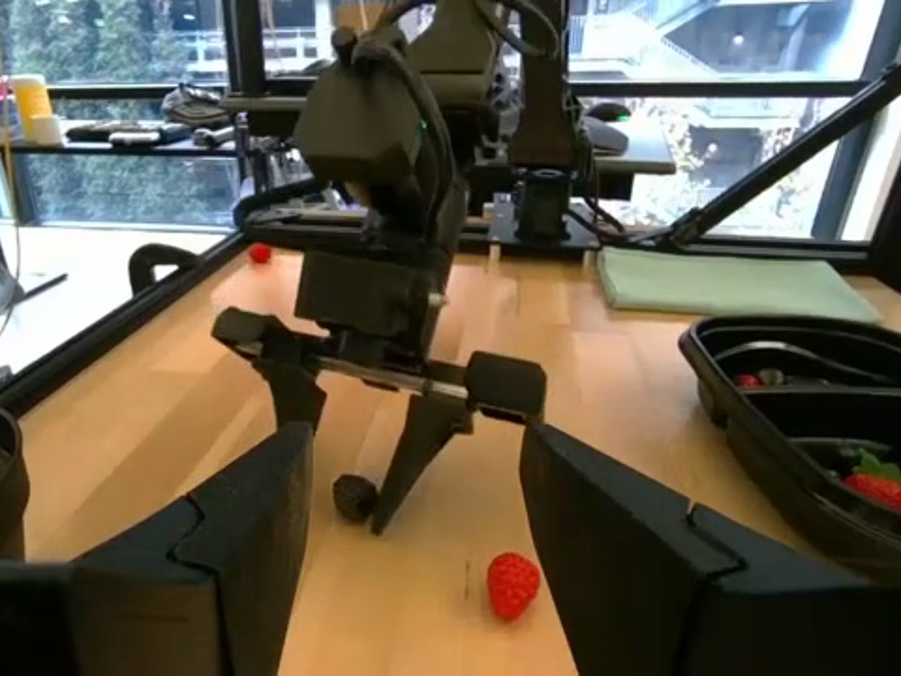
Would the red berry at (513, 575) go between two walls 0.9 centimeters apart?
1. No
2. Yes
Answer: 1. No
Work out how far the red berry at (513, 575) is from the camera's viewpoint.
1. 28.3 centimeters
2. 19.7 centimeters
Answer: 1. 28.3 centimeters
